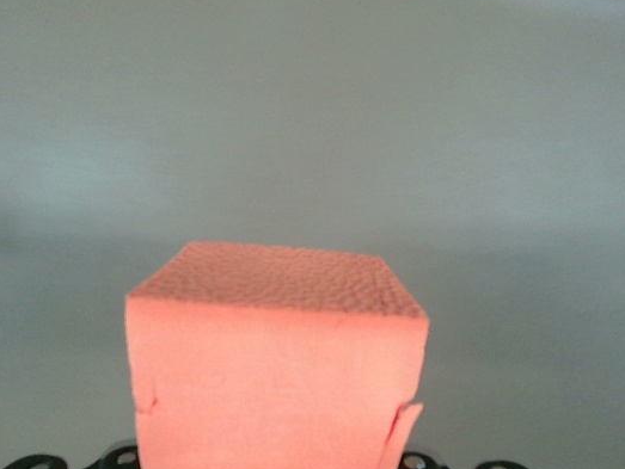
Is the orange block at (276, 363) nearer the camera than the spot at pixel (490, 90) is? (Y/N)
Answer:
Y
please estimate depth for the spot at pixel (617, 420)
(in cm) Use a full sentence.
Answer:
The range from the camera to the spot at pixel (617, 420) is 39.2 centimeters.
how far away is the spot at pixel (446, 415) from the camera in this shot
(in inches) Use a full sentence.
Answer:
The spot at pixel (446, 415) lies at roughly 15.2 inches from the camera.
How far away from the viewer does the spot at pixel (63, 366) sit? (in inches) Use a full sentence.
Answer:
Measured from the camera, the spot at pixel (63, 366) is 14.8 inches away.
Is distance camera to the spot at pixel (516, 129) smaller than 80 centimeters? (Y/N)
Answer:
Y
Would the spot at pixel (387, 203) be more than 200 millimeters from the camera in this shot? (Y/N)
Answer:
Y
